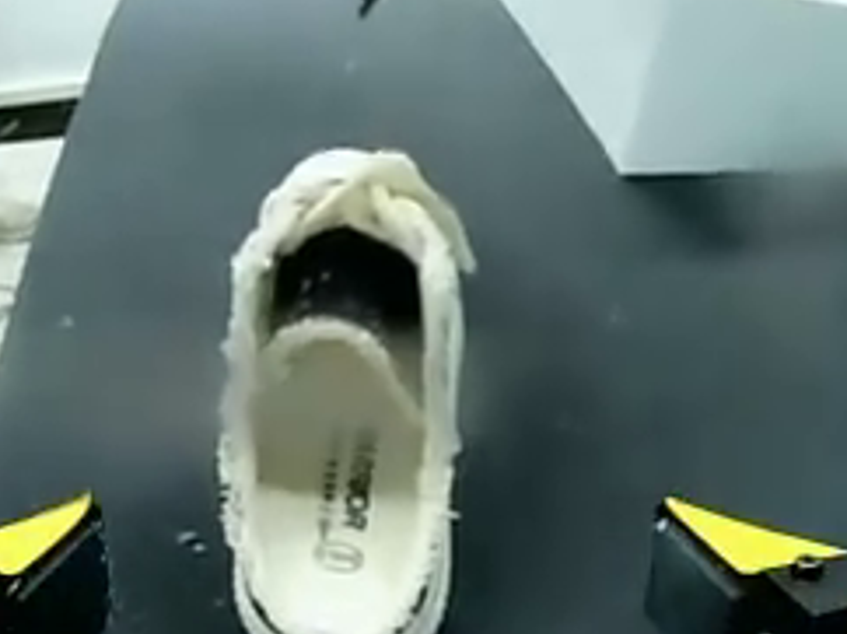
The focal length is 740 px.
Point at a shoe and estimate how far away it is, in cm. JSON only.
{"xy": [341, 411], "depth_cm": 27.2}
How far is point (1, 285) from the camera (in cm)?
140.6
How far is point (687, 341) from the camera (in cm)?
36.7
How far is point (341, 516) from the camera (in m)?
0.253
